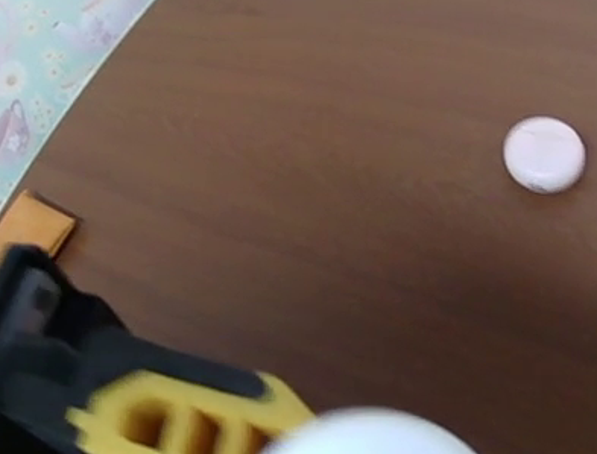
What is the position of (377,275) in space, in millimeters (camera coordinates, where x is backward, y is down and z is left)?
(-381, 29, -47)

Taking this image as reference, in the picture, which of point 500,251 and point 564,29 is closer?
point 500,251

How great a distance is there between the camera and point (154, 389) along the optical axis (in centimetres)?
12.4

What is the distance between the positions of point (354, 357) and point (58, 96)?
1.622 feet

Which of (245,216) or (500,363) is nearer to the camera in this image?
(500,363)

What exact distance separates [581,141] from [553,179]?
0.046 meters

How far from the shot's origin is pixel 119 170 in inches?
20.63

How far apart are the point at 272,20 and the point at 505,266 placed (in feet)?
1.069

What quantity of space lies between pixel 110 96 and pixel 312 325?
0.341 metres

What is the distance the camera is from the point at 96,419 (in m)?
0.120

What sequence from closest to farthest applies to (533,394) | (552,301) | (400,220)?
1. (533,394)
2. (552,301)
3. (400,220)

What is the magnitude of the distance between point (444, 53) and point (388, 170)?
113mm

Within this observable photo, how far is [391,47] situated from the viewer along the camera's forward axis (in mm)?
483

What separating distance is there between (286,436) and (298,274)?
281mm

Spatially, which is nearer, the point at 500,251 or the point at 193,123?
the point at 500,251

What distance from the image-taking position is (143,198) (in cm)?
49.4

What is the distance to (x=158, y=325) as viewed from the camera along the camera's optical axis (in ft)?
1.388

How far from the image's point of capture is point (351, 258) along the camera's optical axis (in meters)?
0.395

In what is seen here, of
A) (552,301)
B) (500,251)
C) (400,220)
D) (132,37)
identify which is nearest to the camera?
(552,301)

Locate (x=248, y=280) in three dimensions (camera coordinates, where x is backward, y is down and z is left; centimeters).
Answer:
(-41.4, 3.4, 3.3)

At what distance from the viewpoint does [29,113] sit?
64.8cm

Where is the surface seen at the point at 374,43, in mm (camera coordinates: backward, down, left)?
(-493, -147, -56)

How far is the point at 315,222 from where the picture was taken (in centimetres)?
41.8
